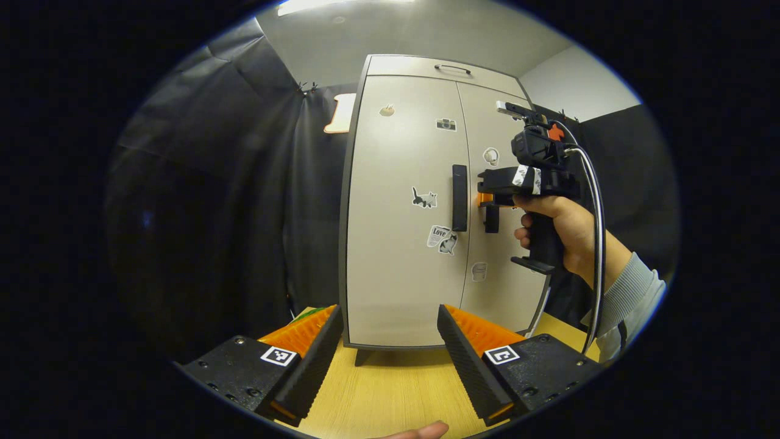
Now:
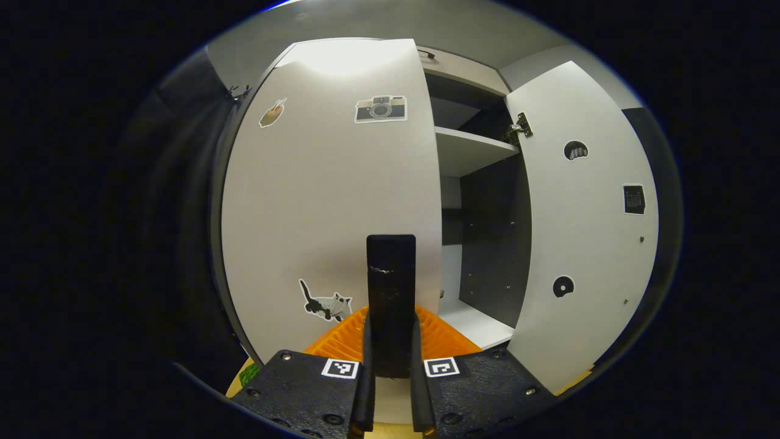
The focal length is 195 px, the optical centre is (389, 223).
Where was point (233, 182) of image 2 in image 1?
[362, 141]
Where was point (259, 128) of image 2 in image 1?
[376, 114]
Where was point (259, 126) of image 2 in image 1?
[376, 113]
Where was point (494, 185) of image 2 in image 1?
hidden
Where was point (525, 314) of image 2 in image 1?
hidden
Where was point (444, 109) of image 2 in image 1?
hidden
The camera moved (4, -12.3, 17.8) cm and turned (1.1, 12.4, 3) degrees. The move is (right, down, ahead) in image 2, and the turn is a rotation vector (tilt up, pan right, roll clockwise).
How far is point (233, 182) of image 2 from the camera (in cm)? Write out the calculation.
In image 1: (362, 141)
Lens distortion: too large to triangulate
Estimated depth ≈ 16.8 cm
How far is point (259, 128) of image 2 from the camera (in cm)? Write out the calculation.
In image 1: (376, 114)
Lens distortion: too large to triangulate
Estimated depth ≈ 17.3 cm
